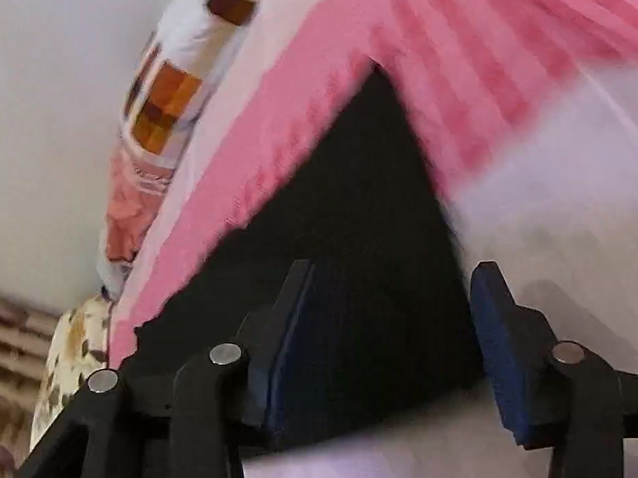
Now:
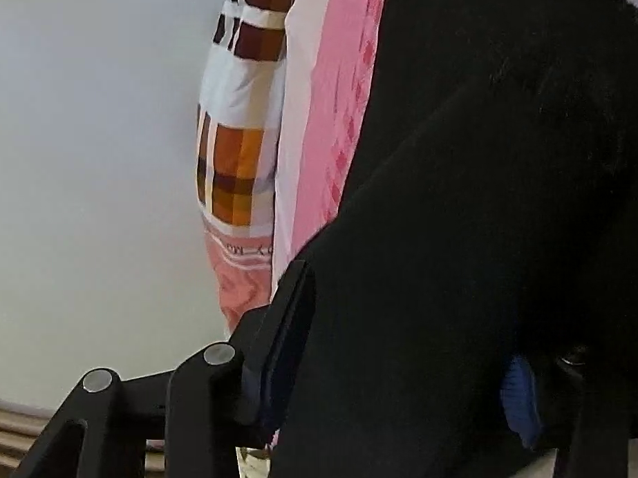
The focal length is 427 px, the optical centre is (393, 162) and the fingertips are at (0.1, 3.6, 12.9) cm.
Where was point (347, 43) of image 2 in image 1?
[300, 85]
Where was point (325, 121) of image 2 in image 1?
[256, 133]
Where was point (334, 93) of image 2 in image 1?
[273, 117]
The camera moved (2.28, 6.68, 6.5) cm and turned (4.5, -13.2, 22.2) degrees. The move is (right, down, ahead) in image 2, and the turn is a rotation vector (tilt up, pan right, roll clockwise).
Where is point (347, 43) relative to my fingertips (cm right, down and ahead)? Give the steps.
Match in image 1: (300, 85)
Lens distortion: small
Corrected for the turn = (300, 85) rotated by (-4.5, 13.2, -22.2) degrees = (383, 141)
Disparity in y = 141 − 43 = 98 px
Pixels from centre = 141 − 162 = -21 px
Depth = (focal length × move down − pixels from centre × move ahead) / disparity = (427 × 6.68 − (-21) × 6.5) / 98 = (2852.36 − (-136.5)) / 98 = 2988.86 / 98 = 30.5 cm
Right of the camera ≈ -3.4 cm
Down from the camera ≈ -8.8 cm
From the fingertips = (right, down, depth) − fingertips = (-3.4, -8.8, 30.5) − (0.1, 3.6, 12.9) = (-3.5, -12.4, 17.6) cm
Between the fingers? no
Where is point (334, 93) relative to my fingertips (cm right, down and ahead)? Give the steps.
Match in image 1: (273, 117)
Lens distortion: small
Corrected for the turn = (273, 117) rotated by (-4.5, 13.2, -22.2) degrees = (371, 179)
Disparity in y = 179 − 93 = 86 px
Pixels from centre = 179 − 162 = 17 px
Depth = (focal length × move down − pixels from centre × move ahead) / disparity = (427 × 6.68 − 17 × 6.5) / 86 = (2852.36 − 110.5) / 86 = 2741.86 / 86 = 31.9 cm
Right of the camera = (x − centre x) × depth / focal length = (334 − 393) × 31.9 / 427 = -4.4 cm
Down from the camera = (y − centre y) × depth / focal length = (93 − 162) × 31.9 / 427 = -5.2 cm
From the fingertips = (right, down, depth) − fingertips = (-4.4, -5.2, 31.9) − (0.1, 3.6, 12.9) = (-4.5, -8.8, 19.0) cm
Between the fingers? no
